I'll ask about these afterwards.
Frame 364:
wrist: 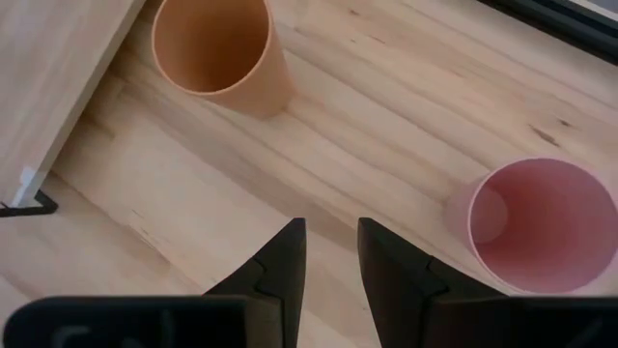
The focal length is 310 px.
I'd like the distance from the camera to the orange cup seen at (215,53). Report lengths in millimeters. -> Approx. 265 millimeters
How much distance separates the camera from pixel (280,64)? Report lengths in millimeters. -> Approx. 239 millimeters
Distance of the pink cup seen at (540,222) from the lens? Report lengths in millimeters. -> Approx. 237 millimeters
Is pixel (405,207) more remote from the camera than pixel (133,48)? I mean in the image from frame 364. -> No
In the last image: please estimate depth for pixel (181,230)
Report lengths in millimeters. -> Approx. 336 millimeters
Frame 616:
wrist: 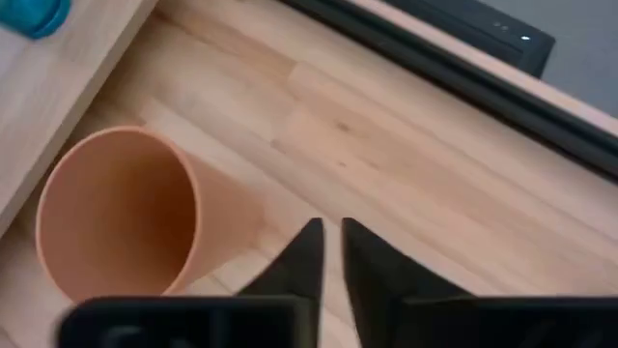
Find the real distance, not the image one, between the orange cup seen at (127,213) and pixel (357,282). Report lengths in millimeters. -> Approx. 159 millimeters
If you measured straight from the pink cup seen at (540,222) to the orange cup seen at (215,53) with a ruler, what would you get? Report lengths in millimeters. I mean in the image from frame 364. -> Approx. 294 millimeters
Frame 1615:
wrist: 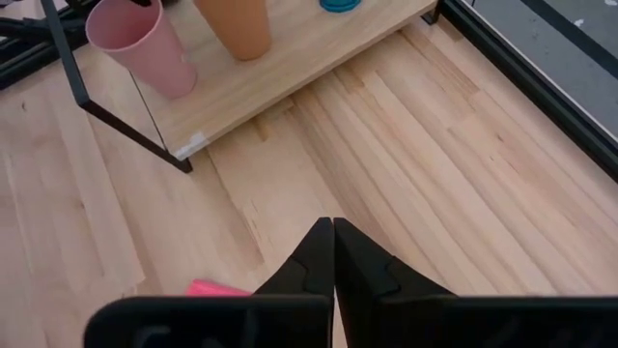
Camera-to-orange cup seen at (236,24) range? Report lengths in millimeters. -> Approx. 349 millimeters
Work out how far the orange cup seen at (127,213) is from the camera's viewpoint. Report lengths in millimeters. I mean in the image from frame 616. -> Approx. 187 millimeters
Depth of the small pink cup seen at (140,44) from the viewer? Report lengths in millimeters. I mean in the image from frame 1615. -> Approx. 304 millimeters
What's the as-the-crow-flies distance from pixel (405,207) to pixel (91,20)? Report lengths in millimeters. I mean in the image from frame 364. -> Approx. 369 millimeters
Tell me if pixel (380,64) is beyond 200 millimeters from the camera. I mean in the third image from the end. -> Yes
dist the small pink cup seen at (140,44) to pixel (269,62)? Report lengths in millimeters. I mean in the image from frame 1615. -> Approx. 156 millimeters
